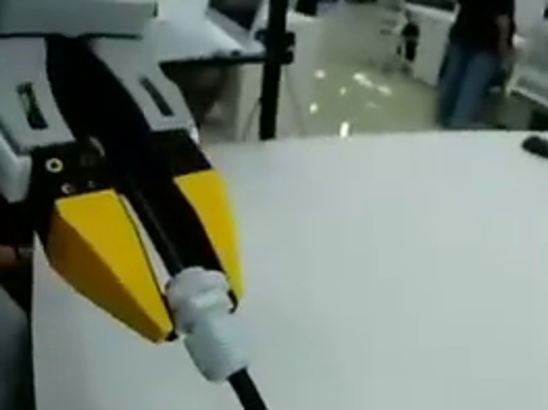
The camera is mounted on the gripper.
The point at (305, 279) is at a depth of 0.425 m.
In this photo, of the point at (223, 7) and the point at (521, 259), the more distant one is the point at (223, 7).
Looking through the camera, the point at (253, 146) is about 0.677 m away.
The point at (486, 242) lies at roughly 0.516 m from the camera.
The point at (436, 82) sits 3.884 m from the camera.
The direct distance between the point at (253, 146) and the point at (436, 82) works out to 3.731 m.
In camera coordinates, the point at (471, 279) has a depth of 0.446 m.
Straight-line distance, the point at (521, 259) to the point at (486, 242): 0.052 m.
